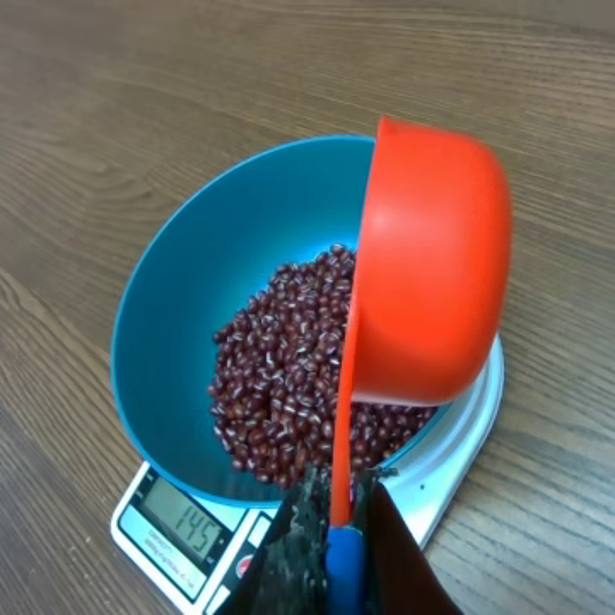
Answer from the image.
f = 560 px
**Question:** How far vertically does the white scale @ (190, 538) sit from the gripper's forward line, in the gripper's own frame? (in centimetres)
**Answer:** down by 15.5 cm

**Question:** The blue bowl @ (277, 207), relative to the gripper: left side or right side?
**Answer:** left

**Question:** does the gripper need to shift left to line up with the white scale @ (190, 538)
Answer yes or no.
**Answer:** yes

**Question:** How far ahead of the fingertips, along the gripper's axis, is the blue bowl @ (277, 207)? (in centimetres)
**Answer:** approximately 21.1 cm

